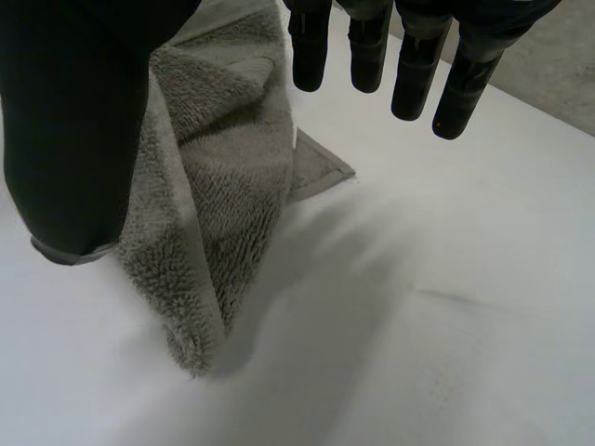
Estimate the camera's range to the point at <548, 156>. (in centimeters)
about 43.6 cm
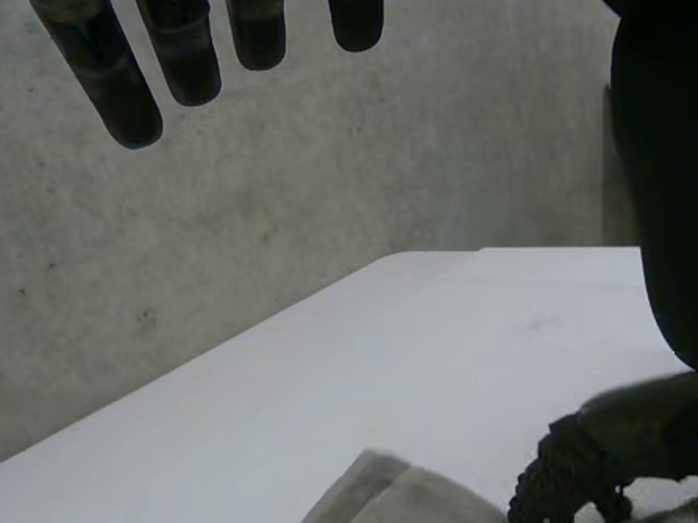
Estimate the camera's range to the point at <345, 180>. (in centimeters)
about 96.4 cm
